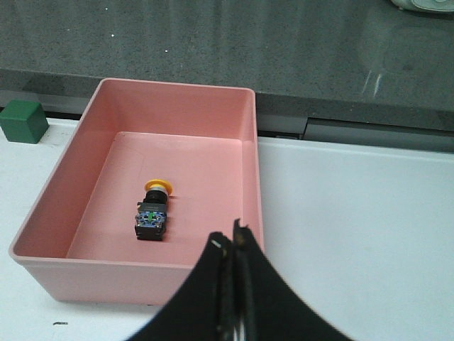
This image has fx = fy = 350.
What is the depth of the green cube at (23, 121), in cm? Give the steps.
Actual size ≈ 6.5 cm
Opposite edges: (22, 141), (26, 101)
Size in the image = √((26 − 22)² + (141 − 101)²) = 40 px
Distance from the camera = focal length × actual size / size in the image = 350 × 6.5 / 40 = 56.9 cm
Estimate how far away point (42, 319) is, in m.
0.378
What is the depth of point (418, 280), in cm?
44.2
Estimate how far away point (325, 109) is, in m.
0.578
